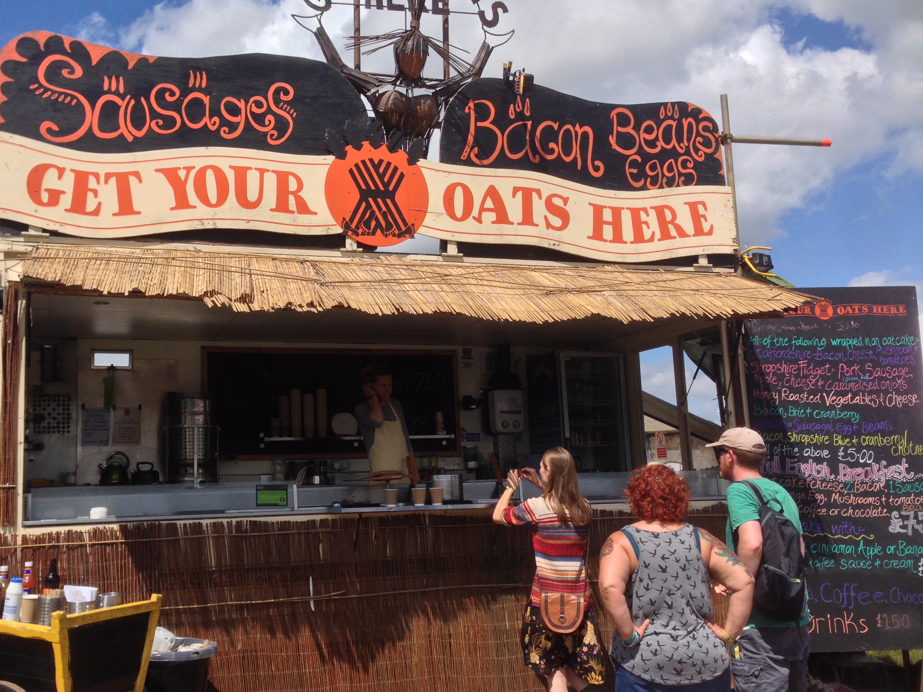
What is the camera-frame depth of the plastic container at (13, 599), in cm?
440.5
